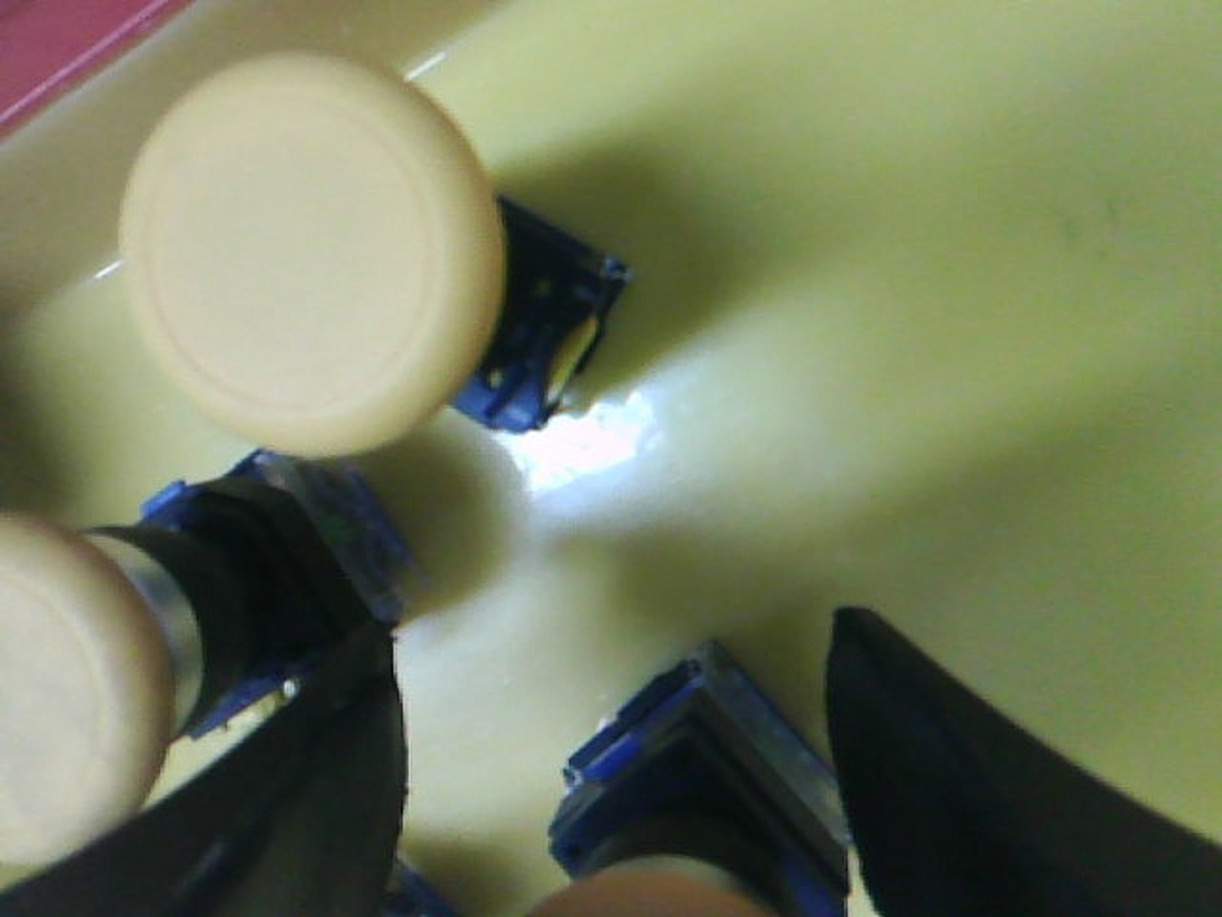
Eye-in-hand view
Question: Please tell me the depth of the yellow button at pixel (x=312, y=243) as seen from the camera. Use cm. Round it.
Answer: 9 cm

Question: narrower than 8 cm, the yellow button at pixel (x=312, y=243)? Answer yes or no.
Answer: Yes

